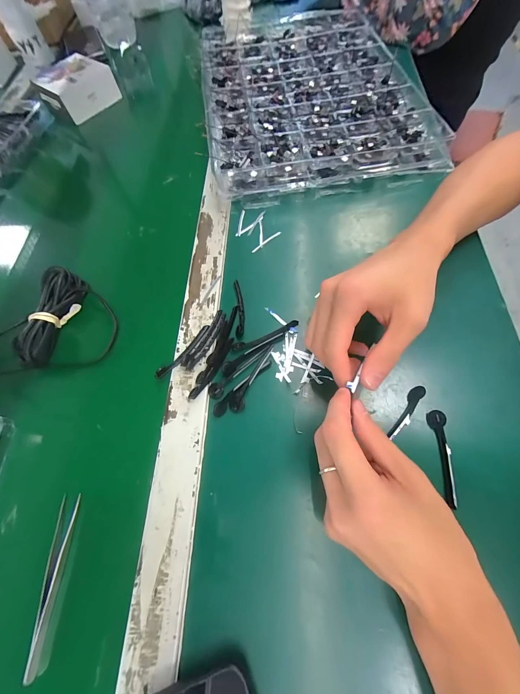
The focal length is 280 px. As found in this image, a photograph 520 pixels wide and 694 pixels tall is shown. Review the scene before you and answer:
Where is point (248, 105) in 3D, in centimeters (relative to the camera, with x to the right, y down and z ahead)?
(-1.7, -37.0, 42.7)

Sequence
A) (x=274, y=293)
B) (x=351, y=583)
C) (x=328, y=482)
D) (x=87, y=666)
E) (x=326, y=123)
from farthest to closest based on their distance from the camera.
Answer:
1. (x=87, y=666)
2. (x=326, y=123)
3. (x=274, y=293)
4. (x=351, y=583)
5. (x=328, y=482)

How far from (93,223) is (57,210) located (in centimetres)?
12.2

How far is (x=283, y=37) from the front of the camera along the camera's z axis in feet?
1.673

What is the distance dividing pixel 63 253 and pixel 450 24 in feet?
4.230

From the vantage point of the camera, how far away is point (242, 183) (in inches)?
14.16

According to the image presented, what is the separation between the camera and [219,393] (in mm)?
265

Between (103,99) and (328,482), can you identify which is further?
(103,99)

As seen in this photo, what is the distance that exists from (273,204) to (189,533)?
376 millimetres

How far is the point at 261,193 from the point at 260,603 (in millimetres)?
418

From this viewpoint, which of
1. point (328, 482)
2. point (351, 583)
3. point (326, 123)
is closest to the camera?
point (328, 482)

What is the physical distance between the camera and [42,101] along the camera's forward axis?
1.711 feet

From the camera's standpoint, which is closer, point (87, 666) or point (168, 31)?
point (87, 666)

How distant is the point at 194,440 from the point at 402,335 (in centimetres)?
19.4

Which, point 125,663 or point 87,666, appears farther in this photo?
point 87,666

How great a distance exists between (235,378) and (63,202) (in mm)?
1118

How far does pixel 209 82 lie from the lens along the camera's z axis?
1.529 ft

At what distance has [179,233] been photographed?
1241 millimetres

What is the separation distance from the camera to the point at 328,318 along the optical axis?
21.6cm

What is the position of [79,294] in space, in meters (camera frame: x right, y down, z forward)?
(-0.209, -0.061, 0.321)

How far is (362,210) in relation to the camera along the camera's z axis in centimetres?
36.1

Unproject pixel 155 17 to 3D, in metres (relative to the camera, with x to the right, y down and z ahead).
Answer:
(-0.260, -0.824, 0.695)

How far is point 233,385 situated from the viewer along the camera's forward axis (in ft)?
0.872
